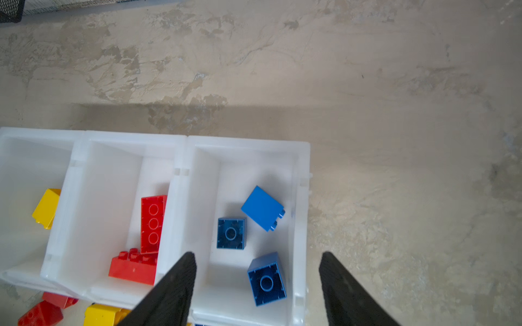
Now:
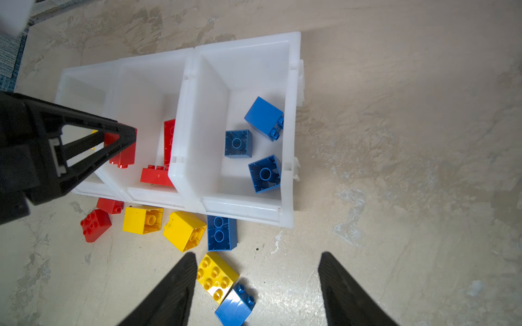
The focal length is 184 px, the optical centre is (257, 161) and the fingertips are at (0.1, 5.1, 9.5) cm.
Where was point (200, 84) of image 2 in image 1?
[193, 180]
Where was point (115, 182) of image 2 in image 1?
[74, 283]
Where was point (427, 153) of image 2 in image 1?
[418, 252]
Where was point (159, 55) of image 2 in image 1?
[141, 137]
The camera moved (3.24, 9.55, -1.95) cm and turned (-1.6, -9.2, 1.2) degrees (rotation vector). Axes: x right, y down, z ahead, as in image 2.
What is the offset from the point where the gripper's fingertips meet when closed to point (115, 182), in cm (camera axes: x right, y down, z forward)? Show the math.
In image 1: (74, 283)
Lens distortion: small
Without the rotation = (74, 283) rotated by (1.6, 9.2, -1.2) degrees = (129, 264)
Parallax in y = 264 - 182 = 82 px
Pixels from centre = 264 - 161 = 103 px
Depth = (focal length * move down - pixels from centre * move ahead) / parallax = (184 * 9.55 - 103 * (-1.95)) / 82 = (1757.2 - (-200.85)) / 82 = 1958.05 / 82 = 23.9 cm
Right of the camera: about -18.6 cm
Down from the camera: about 2.5 cm
Offset = (right, down, depth) - fingertips = (-18.6, 2.5, 23.9) - (0.1, 5.1, 9.5) = (-18.7, -2.6, 14.4) cm
Between the fingers? no
